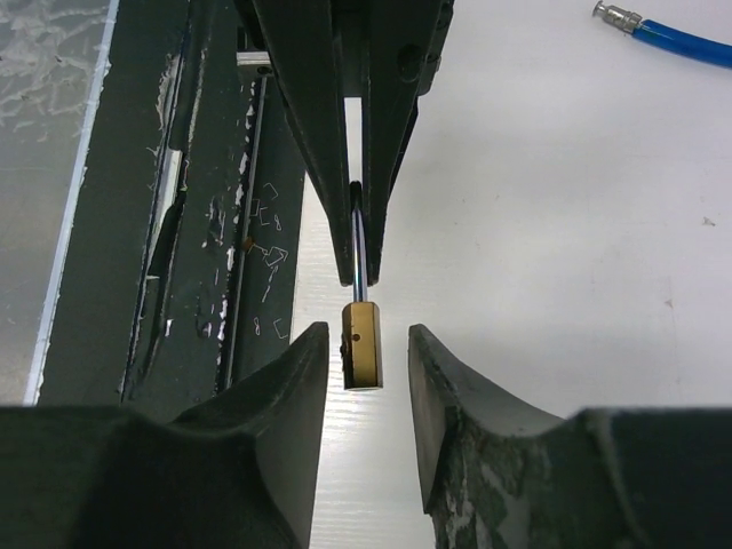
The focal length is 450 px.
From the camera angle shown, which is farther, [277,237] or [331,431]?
[277,237]

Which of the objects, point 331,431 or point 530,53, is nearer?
point 331,431

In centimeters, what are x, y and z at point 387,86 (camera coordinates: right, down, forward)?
(0.5, -5.5, 12.7)

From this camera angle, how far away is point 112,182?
0.318m

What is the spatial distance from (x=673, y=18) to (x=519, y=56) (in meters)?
0.113

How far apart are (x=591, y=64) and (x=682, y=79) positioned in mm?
61

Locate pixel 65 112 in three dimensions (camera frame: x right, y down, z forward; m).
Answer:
(-0.231, -0.127, 0.335)

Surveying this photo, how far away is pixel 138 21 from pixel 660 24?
0.388 metres

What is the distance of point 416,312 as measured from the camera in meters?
0.286

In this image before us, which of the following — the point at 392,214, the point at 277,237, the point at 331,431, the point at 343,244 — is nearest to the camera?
the point at 343,244

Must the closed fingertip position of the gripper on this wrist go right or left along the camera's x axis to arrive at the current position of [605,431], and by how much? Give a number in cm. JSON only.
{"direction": "right", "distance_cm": 1.8}

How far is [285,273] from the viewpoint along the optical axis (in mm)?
316

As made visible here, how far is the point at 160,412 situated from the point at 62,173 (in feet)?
0.629

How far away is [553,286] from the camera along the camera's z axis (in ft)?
0.929

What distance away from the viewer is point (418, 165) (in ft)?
1.012

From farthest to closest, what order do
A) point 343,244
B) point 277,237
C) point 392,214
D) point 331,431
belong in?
point 277,237
point 392,214
point 331,431
point 343,244

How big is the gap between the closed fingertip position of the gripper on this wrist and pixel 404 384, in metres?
0.138

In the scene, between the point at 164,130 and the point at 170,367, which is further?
the point at 164,130

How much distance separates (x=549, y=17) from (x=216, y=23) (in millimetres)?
253

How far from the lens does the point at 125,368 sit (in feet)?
0.943

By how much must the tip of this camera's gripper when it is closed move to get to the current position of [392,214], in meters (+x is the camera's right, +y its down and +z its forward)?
(0.016, -0.062, 0.153)

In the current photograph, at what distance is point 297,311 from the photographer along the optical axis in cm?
29.3

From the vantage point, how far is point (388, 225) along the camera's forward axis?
301 millimetres

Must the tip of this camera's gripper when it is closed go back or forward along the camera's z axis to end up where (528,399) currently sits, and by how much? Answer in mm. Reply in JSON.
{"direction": "forward", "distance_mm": 120}

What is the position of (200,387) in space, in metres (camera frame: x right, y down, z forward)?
(-0.108, 0.069, 0.285)

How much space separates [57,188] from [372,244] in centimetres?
28.7

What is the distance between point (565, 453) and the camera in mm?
37
